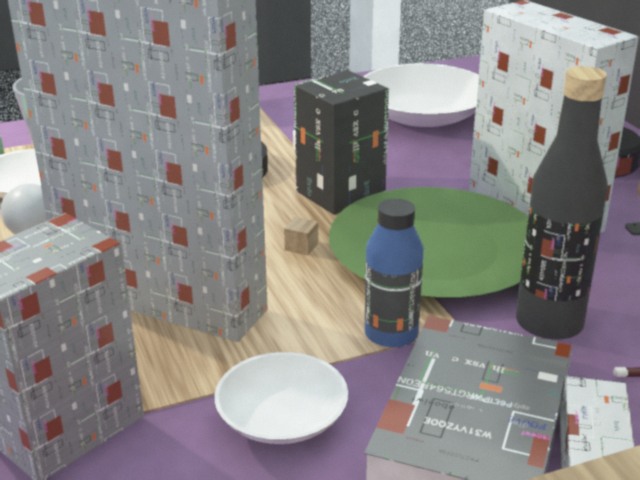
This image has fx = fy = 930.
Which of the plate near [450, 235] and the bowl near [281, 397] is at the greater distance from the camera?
The plate

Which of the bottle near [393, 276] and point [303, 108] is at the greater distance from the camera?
Point [303, 108]

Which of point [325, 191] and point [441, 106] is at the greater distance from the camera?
Point [441, 106]

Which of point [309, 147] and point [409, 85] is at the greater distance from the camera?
Point [409, 85]

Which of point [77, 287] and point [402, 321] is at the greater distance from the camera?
Point [402, 321]

